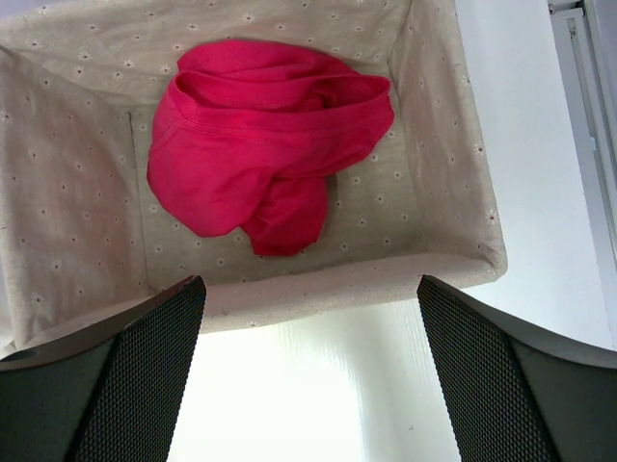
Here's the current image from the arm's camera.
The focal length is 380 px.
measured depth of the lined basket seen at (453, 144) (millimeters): 286
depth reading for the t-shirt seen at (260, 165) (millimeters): 345
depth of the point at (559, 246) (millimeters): 430
